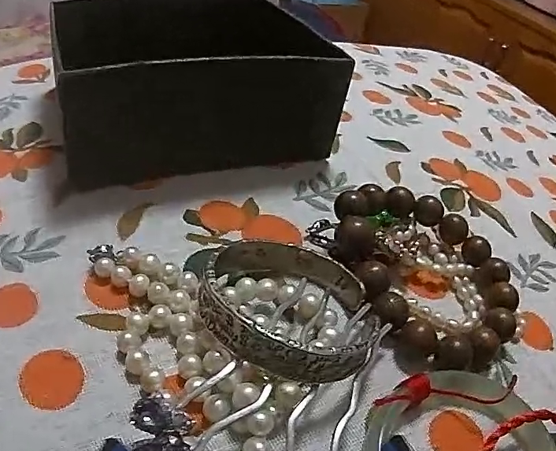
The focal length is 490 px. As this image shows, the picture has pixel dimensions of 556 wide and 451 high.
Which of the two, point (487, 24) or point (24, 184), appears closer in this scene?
point (24, 184)

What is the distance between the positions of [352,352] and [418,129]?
0.695 feet

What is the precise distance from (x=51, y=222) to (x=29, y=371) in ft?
0.24

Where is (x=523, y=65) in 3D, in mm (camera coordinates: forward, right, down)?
(1340, 764, -539)

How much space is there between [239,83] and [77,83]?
0.216ft

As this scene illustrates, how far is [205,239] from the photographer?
0.19m

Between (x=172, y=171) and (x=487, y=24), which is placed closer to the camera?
(x=172, y=171)

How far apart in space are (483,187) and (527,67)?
135.2 centimetres

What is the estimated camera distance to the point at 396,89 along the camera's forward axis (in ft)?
1.17

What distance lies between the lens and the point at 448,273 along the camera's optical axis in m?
0.19

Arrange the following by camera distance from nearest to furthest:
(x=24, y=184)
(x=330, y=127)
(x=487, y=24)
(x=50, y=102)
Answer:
1. (x=24, y=184)
2. (x=330, y=127)
3. (x=50, y=102)
4. (x=487, y=24)

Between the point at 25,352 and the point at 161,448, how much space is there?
0.201 ft

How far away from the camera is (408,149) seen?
0.922 feet

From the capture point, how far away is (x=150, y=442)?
110mm

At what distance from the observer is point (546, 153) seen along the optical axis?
1.103 feet

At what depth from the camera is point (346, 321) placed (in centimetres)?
16.2

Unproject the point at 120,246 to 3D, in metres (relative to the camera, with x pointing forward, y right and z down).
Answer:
(0.179, -0.060, 0.007)

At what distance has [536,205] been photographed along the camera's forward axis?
266mm

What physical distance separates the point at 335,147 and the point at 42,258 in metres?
0.16

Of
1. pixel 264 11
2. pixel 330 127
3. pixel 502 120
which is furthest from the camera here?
pixel 502 120

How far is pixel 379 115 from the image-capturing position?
0.31 meters

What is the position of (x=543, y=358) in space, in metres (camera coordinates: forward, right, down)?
(0.173, 0.110, 0.049)

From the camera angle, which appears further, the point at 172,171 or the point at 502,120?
the point at 502,120
